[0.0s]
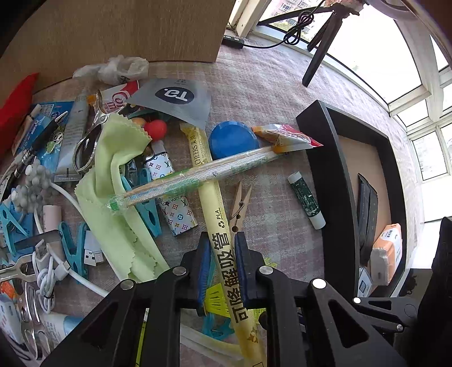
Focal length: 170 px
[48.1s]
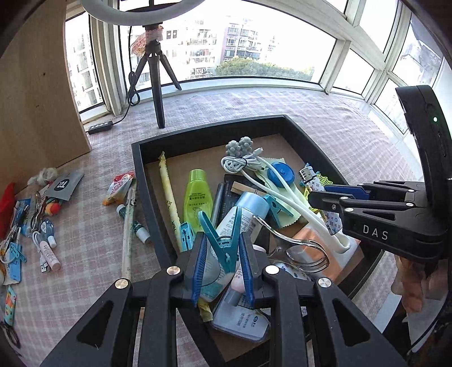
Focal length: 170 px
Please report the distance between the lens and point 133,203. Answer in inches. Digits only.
8.5

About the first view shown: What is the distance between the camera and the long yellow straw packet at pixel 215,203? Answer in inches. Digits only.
4.7

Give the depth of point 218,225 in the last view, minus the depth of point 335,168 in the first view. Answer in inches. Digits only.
1.6

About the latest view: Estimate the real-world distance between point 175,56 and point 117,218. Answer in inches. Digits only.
17.1

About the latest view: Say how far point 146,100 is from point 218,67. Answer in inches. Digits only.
9.6

